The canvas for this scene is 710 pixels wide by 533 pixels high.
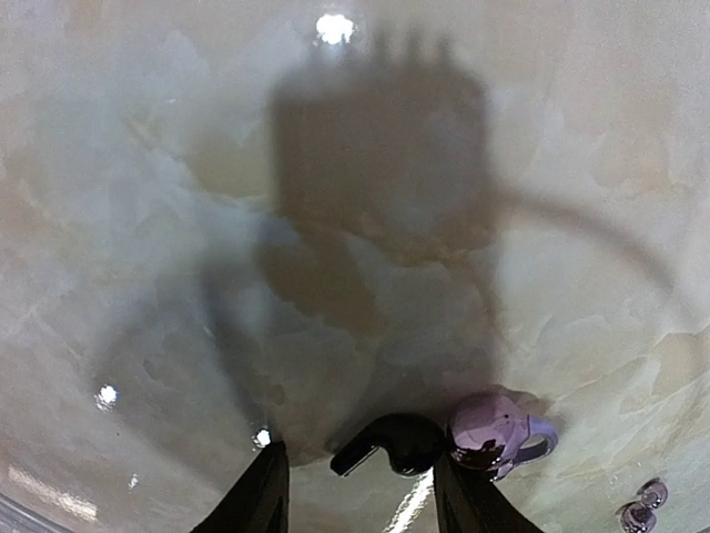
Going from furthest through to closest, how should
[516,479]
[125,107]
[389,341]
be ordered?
[516,479]
[389,341]
[125,107]

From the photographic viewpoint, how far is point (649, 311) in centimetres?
7.5

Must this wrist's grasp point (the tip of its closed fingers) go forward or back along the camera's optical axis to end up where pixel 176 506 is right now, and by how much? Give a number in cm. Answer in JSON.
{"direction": "forward", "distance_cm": 1.8}

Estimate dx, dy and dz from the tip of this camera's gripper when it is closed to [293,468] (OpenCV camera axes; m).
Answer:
(-0.019, 0.005, 0.003)

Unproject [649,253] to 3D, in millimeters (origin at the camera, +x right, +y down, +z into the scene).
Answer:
(67, -3, 68)

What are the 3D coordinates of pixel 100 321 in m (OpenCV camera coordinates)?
(-0.061, 0.013, 0.075)

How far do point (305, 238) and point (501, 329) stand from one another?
0.045 m

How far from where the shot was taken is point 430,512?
108 millimetres

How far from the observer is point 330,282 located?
71mm

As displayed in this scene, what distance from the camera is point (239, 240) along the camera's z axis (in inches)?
2.65

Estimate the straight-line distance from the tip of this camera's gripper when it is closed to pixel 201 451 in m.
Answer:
0.046

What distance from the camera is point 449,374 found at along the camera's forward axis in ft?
0.265

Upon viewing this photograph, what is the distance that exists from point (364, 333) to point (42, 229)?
0.253 ft

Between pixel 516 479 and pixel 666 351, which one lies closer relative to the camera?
pixel 666 351

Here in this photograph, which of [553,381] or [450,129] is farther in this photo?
[553,381]

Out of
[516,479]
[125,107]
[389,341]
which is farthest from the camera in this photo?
[516,479]

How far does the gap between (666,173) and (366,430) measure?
9.2cm

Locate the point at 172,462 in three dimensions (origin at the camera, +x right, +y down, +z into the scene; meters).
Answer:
(-0.058, 0.062, 0.098)

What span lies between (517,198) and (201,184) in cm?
5.7

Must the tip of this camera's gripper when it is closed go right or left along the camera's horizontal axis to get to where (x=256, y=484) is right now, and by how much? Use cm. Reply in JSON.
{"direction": "left", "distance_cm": 2.3}

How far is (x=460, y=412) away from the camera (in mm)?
83

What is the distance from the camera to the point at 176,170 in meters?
0.061

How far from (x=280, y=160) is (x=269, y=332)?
0.035 m

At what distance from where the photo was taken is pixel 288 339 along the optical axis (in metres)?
0.076

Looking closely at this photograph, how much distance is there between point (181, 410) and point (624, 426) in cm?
13.3

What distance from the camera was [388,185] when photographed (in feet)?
0.207
